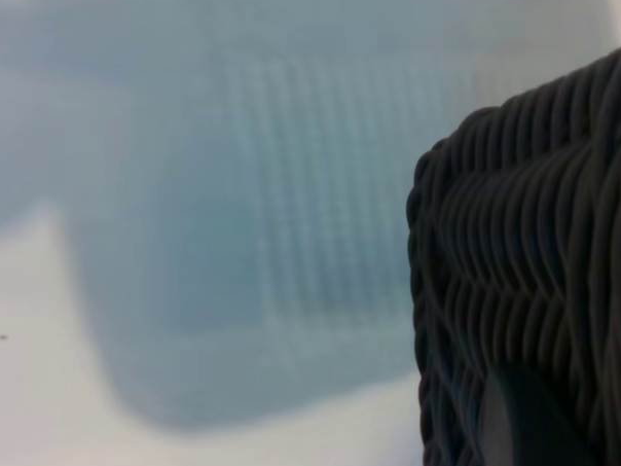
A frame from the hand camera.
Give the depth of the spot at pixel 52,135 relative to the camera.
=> approximately 19.2 centimetres
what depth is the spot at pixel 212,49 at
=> approximately 22.6 centimetres
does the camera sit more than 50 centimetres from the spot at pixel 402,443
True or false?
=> false
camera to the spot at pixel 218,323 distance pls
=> approximately 21.4 centimetres
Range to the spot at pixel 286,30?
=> approximately 24.6 centimetres
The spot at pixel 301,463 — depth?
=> approximately 22.8 centimetres
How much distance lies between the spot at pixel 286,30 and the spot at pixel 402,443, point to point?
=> approximately 20.0 centimetres
